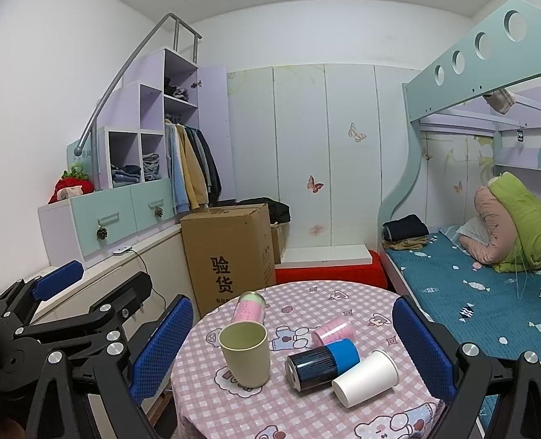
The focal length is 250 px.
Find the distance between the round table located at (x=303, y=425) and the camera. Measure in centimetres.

~26.7 cm

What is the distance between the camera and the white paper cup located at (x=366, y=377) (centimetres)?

~28.7 cm

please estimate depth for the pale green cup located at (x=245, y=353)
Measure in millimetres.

~327 mm

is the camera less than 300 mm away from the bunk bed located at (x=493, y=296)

No

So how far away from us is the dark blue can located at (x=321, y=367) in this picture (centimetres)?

~32.8 cm

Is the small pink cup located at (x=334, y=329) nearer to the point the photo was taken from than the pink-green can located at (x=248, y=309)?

Yes

